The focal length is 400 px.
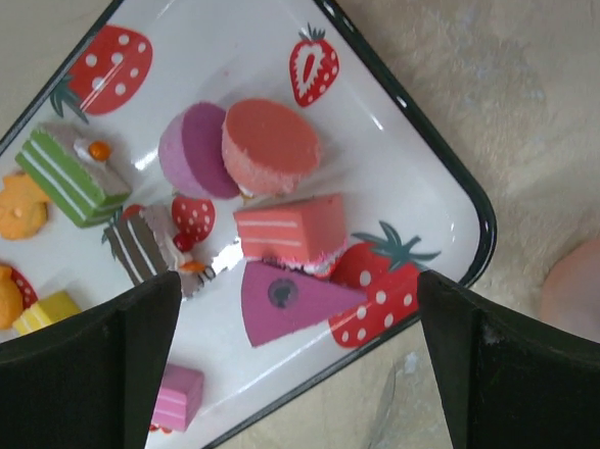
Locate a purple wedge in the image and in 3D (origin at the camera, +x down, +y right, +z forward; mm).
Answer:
(294, 298), at (42, -3, 229)

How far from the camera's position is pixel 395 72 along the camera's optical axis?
234 millimetres

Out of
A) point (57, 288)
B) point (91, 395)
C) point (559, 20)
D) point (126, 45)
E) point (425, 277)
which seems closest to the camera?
point (91, 395)

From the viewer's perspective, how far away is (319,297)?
9.00 inches

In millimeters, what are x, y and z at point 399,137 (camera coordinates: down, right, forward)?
(-52, 59, 238)

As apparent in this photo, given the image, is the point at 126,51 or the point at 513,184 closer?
the point at 513,184

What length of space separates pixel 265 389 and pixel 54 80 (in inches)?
10.17

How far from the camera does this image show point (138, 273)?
0.26 meters

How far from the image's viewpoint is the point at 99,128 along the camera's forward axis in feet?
0.91

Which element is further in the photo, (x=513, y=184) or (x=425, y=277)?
(x=513, y=184)

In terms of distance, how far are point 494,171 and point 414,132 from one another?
0.175 ft

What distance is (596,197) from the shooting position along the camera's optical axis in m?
0.23

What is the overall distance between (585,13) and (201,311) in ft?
0.95

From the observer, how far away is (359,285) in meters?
0.26

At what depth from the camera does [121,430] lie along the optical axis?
10.0 centimetres

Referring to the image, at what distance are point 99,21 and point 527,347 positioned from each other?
28.5 centimetres

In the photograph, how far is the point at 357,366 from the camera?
27.5 centimetres

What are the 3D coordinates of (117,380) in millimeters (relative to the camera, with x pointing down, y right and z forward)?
(39, -45, 98)
